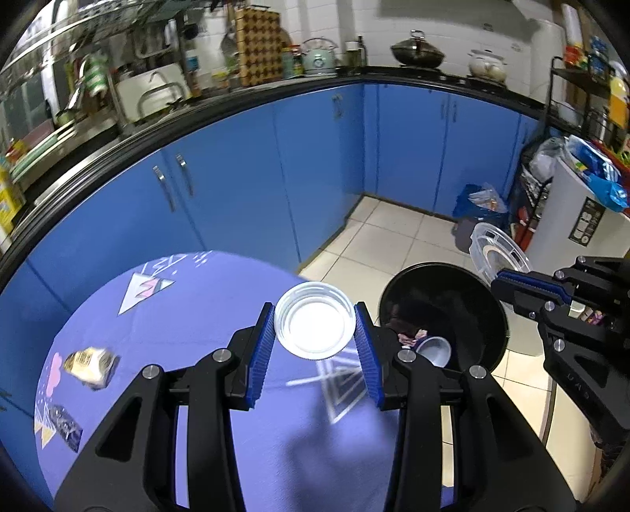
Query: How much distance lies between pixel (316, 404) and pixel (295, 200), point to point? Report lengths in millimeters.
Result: 793 millimeters
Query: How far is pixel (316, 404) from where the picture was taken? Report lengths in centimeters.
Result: 19.2 centimeters
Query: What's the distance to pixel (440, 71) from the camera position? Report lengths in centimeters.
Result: 98.6 centimeters
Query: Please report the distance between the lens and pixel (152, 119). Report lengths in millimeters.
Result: 676 millimeters
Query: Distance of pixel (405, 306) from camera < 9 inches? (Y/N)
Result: N
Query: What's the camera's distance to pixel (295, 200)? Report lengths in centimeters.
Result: 90.6 centimeters
